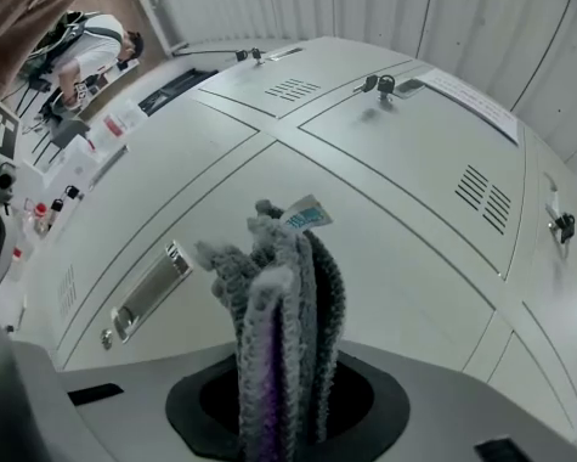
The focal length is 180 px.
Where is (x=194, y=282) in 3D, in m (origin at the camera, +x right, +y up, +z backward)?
(-0.076, -0.041, -0.135)

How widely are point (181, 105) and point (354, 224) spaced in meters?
0.38

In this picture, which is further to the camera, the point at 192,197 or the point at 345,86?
the point at 345,86

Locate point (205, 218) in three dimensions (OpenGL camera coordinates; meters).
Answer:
(-0.076, 0.012, -0.161)

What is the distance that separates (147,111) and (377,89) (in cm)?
356.3

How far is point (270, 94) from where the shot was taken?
0.815 feet

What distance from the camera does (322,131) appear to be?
192 millimetres

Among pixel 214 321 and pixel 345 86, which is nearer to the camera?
pixel 214 321

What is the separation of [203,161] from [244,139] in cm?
5.4

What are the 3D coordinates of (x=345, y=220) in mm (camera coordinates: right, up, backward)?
(45, 8, -142)

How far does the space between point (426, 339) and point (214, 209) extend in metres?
0.20

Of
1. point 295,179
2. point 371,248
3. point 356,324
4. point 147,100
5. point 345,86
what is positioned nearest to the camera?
point 356,324

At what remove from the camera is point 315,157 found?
17.5 cm

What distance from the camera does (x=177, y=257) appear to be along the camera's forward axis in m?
0.15

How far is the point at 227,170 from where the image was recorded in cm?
18.3

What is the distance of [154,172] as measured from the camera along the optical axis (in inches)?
8.17

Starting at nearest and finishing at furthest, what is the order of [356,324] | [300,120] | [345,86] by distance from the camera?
[356,324] < [300,120] < [345,86]

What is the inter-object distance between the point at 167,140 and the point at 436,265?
0.36 m

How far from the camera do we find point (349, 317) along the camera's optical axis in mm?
110

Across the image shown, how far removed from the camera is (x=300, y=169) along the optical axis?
170 mm

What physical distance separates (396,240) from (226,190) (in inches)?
6.13

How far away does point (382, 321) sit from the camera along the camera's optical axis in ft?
0.35
